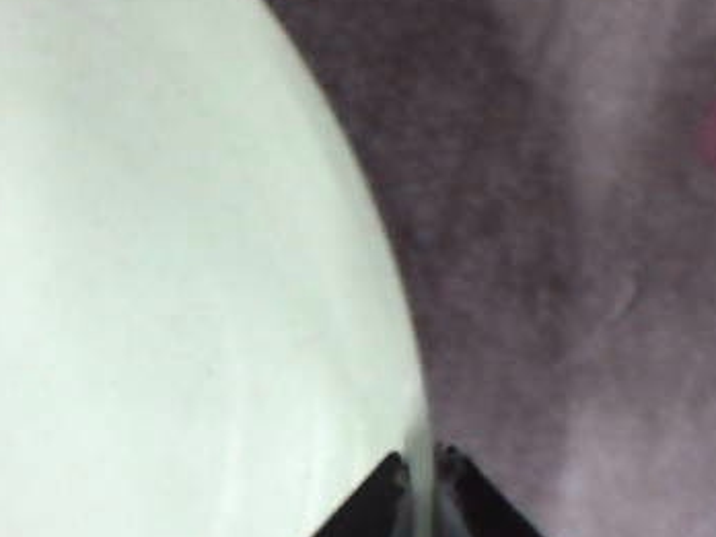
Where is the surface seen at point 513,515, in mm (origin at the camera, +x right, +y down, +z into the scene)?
(18, 29, 108)

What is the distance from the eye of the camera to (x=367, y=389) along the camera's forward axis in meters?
0.155

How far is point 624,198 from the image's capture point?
136 millimetres

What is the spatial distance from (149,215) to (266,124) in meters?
0.028

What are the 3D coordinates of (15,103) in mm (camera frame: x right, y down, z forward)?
(-59, -28, 167)

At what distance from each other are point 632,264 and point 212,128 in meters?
0.071

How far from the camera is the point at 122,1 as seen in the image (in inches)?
6.11

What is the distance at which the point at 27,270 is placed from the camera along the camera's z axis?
17.3 cm

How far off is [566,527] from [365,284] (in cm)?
5.2

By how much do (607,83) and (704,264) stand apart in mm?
30

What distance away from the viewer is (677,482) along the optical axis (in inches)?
5.57

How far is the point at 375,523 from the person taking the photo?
10.5 centimetres

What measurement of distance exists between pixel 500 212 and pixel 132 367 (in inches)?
2.86

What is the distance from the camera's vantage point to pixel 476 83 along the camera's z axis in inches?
5.57

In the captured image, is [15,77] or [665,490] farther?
[15,77]

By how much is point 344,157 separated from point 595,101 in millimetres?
41

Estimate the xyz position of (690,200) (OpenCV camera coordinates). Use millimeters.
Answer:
(48, -10, 132)

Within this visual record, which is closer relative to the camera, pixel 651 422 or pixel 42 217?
pixel 651 422

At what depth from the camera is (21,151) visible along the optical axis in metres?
0.169

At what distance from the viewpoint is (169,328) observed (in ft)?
0.544
